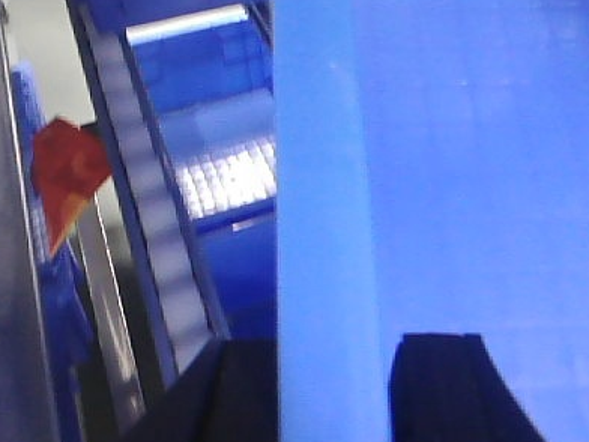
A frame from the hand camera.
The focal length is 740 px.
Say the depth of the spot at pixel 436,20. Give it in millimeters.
Looks like 327 mm.
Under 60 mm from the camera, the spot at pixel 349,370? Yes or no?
No
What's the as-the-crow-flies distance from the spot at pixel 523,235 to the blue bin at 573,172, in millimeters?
Straight line: 35 mm.
